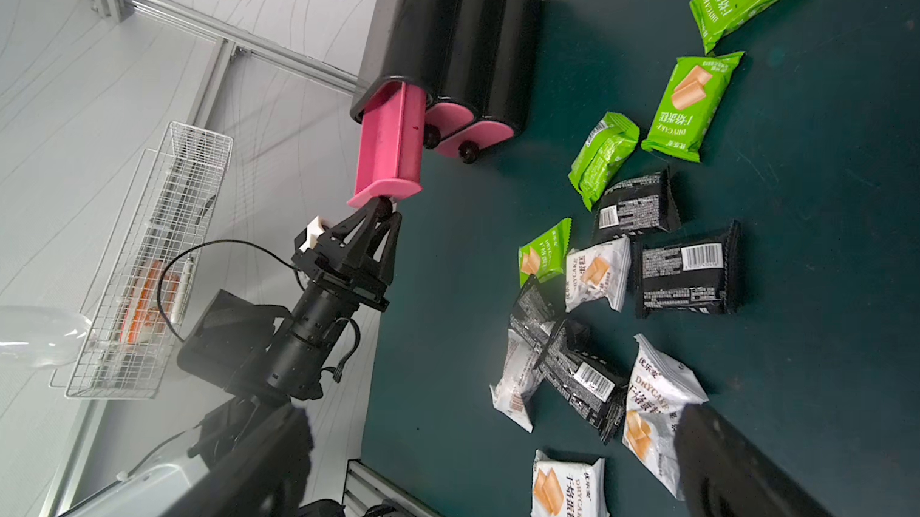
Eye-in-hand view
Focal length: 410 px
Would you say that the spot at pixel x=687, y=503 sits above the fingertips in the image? No.
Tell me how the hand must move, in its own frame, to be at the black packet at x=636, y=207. Right 117 millimeters, down 57 millimeters and forward 222 millimeters.
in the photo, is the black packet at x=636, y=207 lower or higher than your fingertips Higher.
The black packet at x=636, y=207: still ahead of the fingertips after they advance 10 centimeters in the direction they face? Yes.
